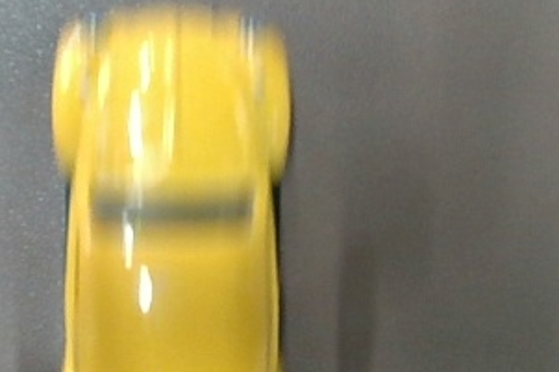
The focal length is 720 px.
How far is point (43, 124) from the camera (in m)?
0.155
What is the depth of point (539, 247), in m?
0.165
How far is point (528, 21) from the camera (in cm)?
16.3
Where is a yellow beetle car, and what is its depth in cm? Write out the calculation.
Position in the image: (167, 93)
Edge pixels: (65, 281), (276, 281)
Size in pixels = 276 - 65 = 211 px
Actual size ≈ 3.8 cm
Depth = focal length × actual size / size in pixels = 720 × 3.8 / 211 = 13.0 cm
